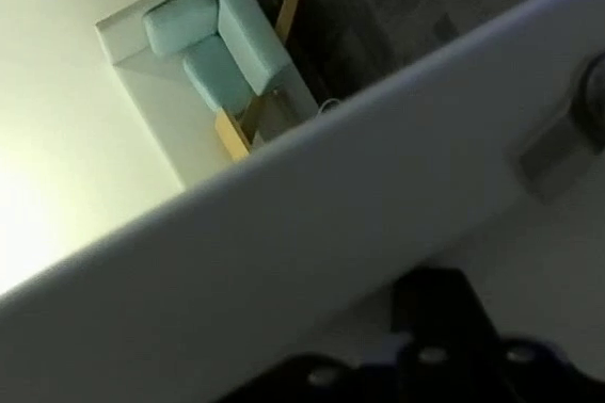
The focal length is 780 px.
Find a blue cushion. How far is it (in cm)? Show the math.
Position in the image: (181, 20)
Edge pixels: (149, 39), (217, 3)
Apparent span = sqrt((217 - 149)**2 + (39 - 3)**2) = 77 px
Physical span ~ 32.8 cm
Distance = focal length * physical span / apparent span = 780 * 32.8 / 77 = 332.3 cm
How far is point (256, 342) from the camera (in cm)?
16.0
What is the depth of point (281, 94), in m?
3.518
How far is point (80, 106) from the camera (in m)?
3.619
